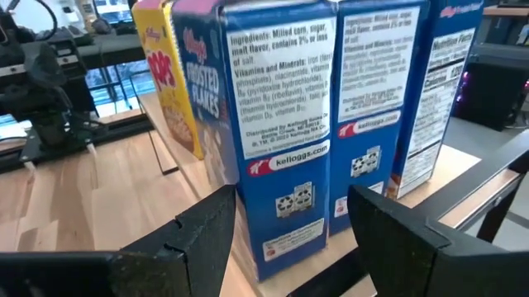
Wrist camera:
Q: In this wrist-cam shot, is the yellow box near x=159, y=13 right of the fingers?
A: no
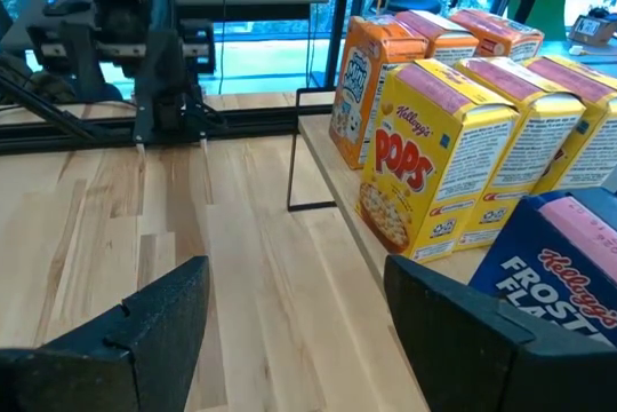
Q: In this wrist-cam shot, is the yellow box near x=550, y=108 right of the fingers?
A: yes
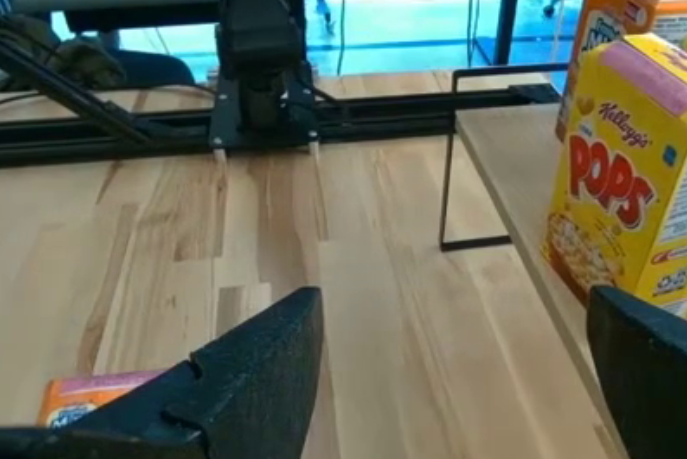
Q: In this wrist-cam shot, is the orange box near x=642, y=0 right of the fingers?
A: yes
